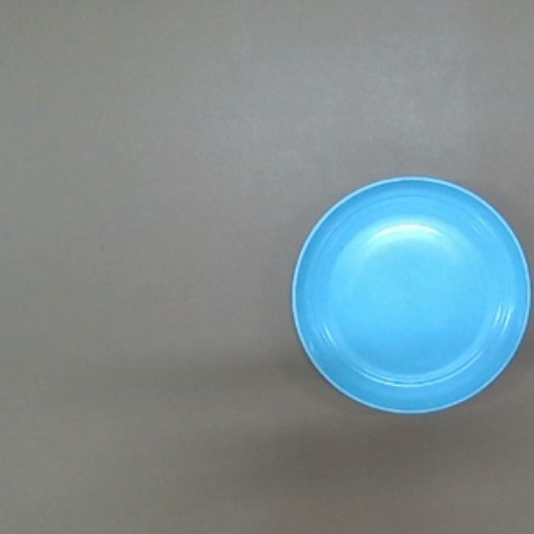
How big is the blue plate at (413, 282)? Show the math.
Physical size ≈ 19.6 cm
Opposite edges: (293, 295), (529, 295)
Size in pixels = 529 − 293 = 236 px
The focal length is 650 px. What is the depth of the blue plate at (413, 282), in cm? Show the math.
Distance = focal length × physical size / size in pixels = 650 × 19.6 / 236 = 54.0 cm
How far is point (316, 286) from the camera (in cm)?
54.7
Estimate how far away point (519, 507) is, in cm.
59.1
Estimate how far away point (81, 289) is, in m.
0.56
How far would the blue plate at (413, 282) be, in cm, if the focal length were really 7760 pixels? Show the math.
Distance = focal length × physical size / size in pixels = 7760 × 19.6 / 236 = 644.5 cm
